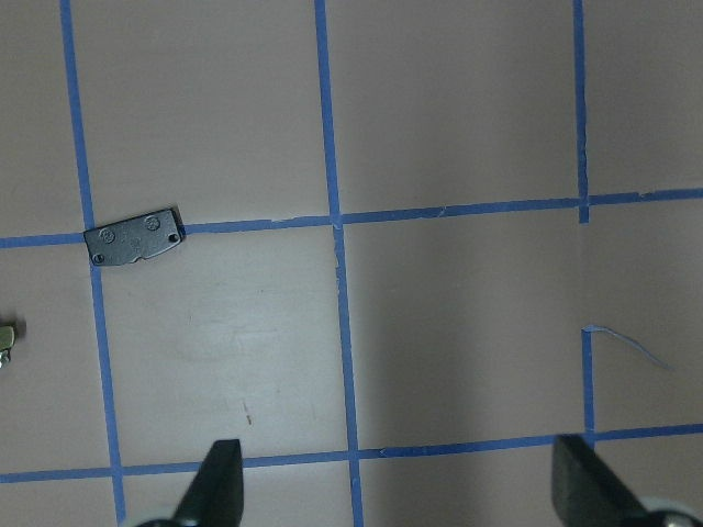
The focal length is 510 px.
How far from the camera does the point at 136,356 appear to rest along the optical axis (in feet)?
1.670

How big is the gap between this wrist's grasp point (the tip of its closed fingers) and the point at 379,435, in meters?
0.377

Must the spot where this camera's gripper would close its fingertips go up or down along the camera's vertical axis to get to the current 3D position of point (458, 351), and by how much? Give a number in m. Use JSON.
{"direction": "down", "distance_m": 0.029}

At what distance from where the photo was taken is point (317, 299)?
1.659ft

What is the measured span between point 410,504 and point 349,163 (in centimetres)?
35.3

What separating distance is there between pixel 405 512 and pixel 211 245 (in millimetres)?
337

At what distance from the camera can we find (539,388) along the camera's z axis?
1.692 feet

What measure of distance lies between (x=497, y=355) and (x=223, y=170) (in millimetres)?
326

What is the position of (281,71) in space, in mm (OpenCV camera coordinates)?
(-69, -185, 486)

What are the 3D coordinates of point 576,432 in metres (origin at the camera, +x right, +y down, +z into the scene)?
(0.227, 0.170, 0.520)

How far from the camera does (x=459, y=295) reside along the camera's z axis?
50.7 cm

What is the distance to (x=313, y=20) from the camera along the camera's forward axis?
0.482 metres

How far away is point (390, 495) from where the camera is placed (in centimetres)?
52.4

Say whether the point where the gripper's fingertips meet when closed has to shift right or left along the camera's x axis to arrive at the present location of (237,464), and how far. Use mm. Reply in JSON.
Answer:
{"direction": "left", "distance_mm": 45}

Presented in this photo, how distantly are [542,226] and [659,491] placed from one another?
30.5cm

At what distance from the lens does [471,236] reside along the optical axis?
50.2 cm

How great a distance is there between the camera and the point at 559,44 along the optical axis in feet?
1.597

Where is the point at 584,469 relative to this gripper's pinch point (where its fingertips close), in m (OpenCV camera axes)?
(0.044, -0.008, -0.036)

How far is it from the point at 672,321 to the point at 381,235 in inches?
12.04

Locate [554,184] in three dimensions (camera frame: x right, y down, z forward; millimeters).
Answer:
(195, -79, 498)

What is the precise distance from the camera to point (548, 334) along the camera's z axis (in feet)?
1.677

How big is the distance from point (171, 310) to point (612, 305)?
439 mm

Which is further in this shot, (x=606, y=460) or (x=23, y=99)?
(x=606, y=460)
